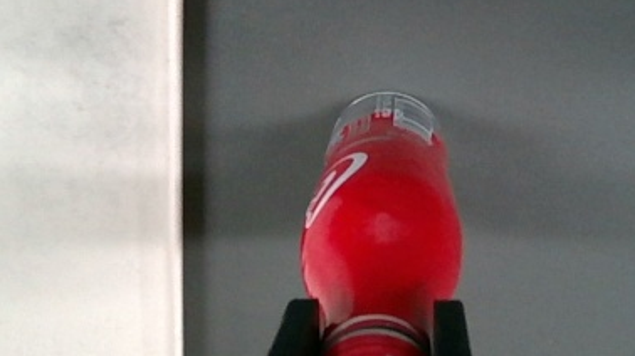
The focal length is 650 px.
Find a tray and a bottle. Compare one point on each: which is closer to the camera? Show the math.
Tray: at (12, 148), depth ~ 29.2 cm
Bottle: at (380, 232), depth ~ 17.7 cm
Depths: 17.7 < 29.2
Closer to the camera: bottle
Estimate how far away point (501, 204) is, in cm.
31.3
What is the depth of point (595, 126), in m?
0.30
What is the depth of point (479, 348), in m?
0.33
